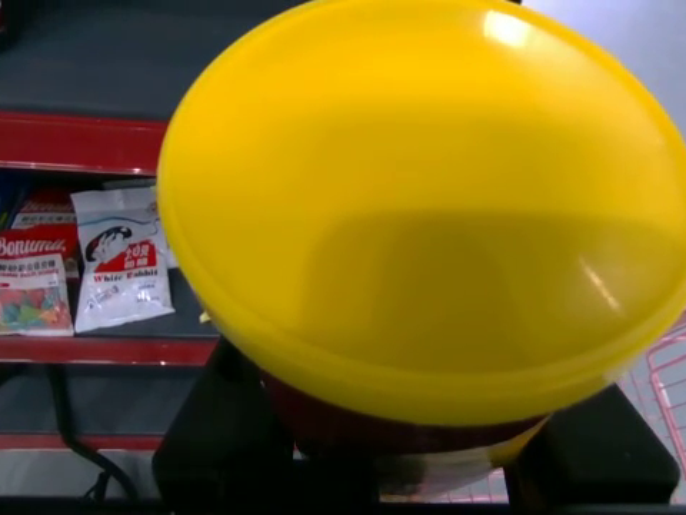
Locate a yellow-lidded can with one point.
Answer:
(433, 215)

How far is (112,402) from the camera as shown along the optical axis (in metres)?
1.005

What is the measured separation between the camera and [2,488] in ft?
3.188

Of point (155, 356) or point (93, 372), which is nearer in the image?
point (155, 356)

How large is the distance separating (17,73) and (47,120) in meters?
0.058

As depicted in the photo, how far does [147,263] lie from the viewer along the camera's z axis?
69.7cm

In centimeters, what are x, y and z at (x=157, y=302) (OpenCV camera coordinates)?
(-27.1, 6.6, 68.9)

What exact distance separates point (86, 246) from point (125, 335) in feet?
0.475

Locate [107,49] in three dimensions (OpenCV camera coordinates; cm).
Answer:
(-19.0, -16.8, 38.2)

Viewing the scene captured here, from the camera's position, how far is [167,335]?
679 mm

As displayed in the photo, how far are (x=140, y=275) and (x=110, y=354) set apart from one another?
0.398ft

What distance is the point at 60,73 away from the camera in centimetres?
35.8

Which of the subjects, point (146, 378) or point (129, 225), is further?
point (146, 378)

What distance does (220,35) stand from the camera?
40.8 cm

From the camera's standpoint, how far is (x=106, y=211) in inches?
28.37

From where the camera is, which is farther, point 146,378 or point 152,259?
point 146,378

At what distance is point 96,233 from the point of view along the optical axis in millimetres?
705

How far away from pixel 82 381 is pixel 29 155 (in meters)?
0.830
